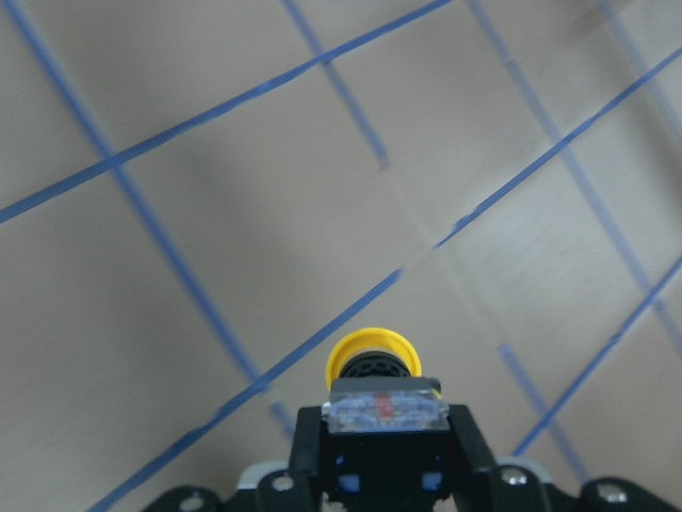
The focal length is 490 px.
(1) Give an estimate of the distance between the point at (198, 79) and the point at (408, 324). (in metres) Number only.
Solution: 0.328
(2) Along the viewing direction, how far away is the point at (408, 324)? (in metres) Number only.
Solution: 0.525
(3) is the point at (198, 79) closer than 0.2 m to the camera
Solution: no
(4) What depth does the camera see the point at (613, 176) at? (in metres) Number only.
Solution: 0.692
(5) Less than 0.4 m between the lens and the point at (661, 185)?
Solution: no
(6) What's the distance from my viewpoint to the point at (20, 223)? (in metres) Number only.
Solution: 0.407
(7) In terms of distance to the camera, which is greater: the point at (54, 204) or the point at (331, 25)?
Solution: point at (331, 25)
